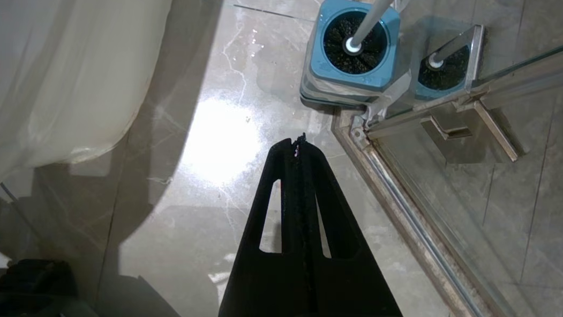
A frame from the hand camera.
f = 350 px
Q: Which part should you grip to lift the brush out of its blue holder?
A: The pale handle sticking up.
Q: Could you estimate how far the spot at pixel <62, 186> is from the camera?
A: 55.2 cm
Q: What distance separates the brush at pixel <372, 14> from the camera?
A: 36.1 cm
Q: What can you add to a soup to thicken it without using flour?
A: Mashed potato or a cornstarch slurry.
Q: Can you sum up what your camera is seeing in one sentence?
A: My black gripper is pointing down at a shiny grey tiled floor, with a blue-topped container holding a dark-bristled brush beside a glass door with a metal handle, and something large and white at the upper left.
